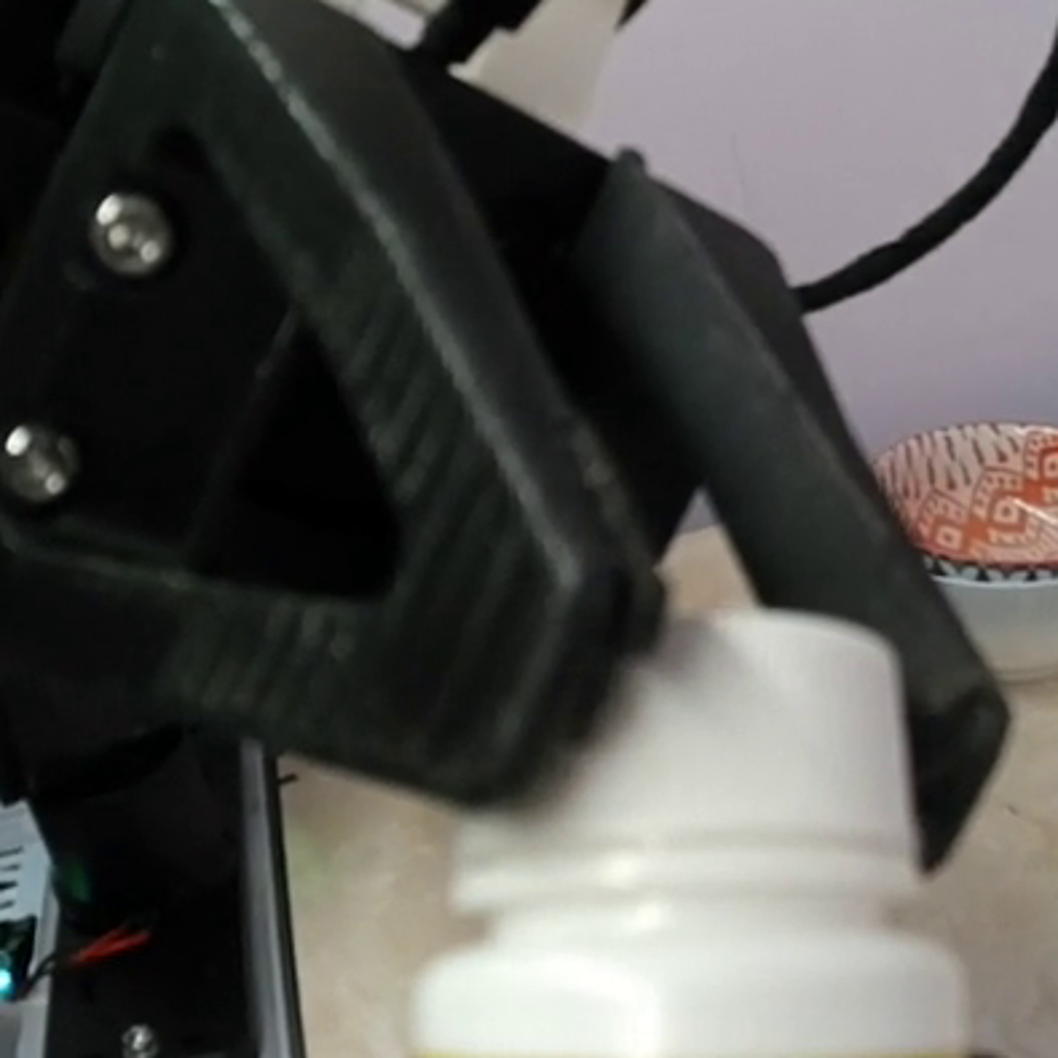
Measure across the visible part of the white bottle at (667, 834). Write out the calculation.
Physical size ≈ 2.5 cm
Edges: (462, 834), (912, 834)
Apparent size = 912 - 462 = 450 px
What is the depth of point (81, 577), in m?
0.098
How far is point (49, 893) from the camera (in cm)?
48.0
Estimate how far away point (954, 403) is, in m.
0.771
